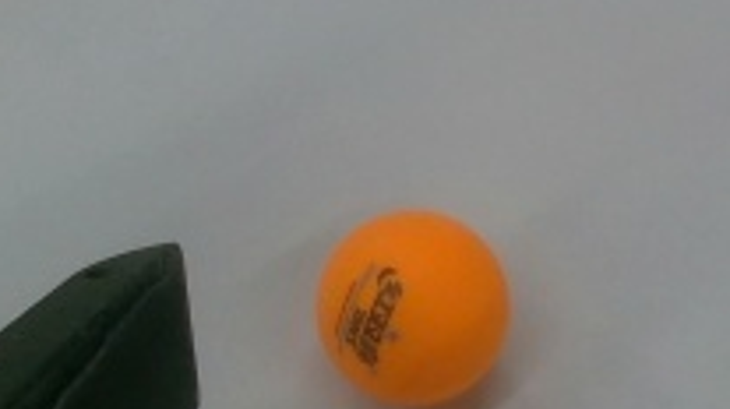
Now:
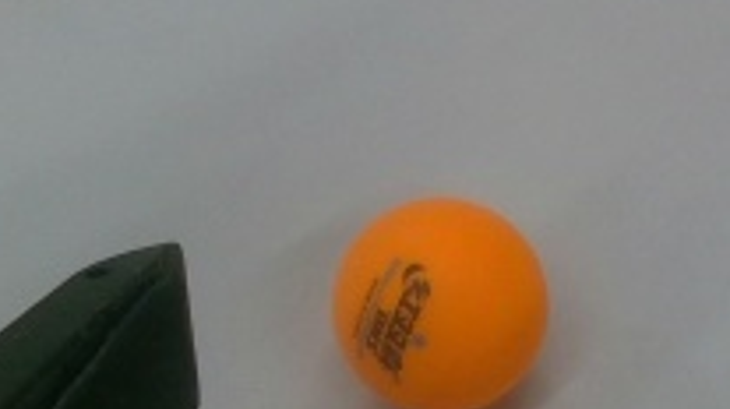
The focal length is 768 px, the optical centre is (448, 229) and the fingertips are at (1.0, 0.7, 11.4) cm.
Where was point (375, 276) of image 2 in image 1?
[353, 280]
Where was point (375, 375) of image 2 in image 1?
[354, 368]
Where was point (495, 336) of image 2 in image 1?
[461, 332]
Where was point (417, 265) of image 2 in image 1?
[390, 269]
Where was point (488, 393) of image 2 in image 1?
[456, 384]
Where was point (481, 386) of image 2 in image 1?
[449, 378]
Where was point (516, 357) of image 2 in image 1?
[481, 352]
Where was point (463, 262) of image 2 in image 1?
[432, 266]
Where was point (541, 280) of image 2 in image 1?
[503, 281]
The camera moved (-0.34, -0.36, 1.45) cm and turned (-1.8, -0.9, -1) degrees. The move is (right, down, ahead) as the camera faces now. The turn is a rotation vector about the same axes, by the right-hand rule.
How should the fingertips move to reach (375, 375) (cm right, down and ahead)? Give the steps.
In image 1: (354, 368)
Lens distortion: small
Corrected for the turn = (354, 368) rotated by (1.8, 0.9, 1) degrees = (364, 341)
Shift in y = 341 - 375 = -34 px
Pixels from centre = 341 - 229 = 112 px
Depth = (focal length * move down - pixels from centre * move ahead) / shift = (768 * (-0.36) - 112 * 1.45) / (-34) = (-276.48 - 162.4) / (-34) = -438.88 / (-34) = 12.9 cm
Right of the camera = (x - centre x) * depth / focal length = (375 - 448) * 12.9 / 768 = -1.2 cm
Down from the camera = (y - centre y) * depth / focal length = (375 - 229) * 12.9 / 768 = 2.5 cm
Offset = (right, down, depth) - fingertips = (-1.2, 2.5, 12.9) - (1.0, 0.7, 11.4) = (-2.2, 1.8, 1.5) cm
Between the fingers? no
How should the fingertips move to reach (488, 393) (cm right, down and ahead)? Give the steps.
In image 1: (456, 384)
Lens distortion: small
Corrected for the turn = (456, 384) rotated by (1.8, 0.9, 1) degrees = (466, 359)
Shift in y = 359 - 393 = -34 px
Pixels from centre = 359 - 229 = 130 px
Depth = (focal length * move down - pixels from centre * move ahead) / shift = (768 * (-0.36) - 130 * 1.45) / (-34) = (-276.48 - 188.5) / (-34) = -464.98 / (-34) = 13.7 cm
Right of the camera = (x - centre x) * depth / focal length = (488 - 448) * 13.7 / 768 = 0.7 cm
Down from the camera = (y - centre y) * depth / focal length = (393 - 229) * 13.7 / 768 = 2.9 cm
Offset = (right, down, depth) - fingertips = (0.7, 2.9, 13.7) - (1.0, 0.7, 11.4) = (-0.3, 2.2, 2.3) cm
Between the fingers? no
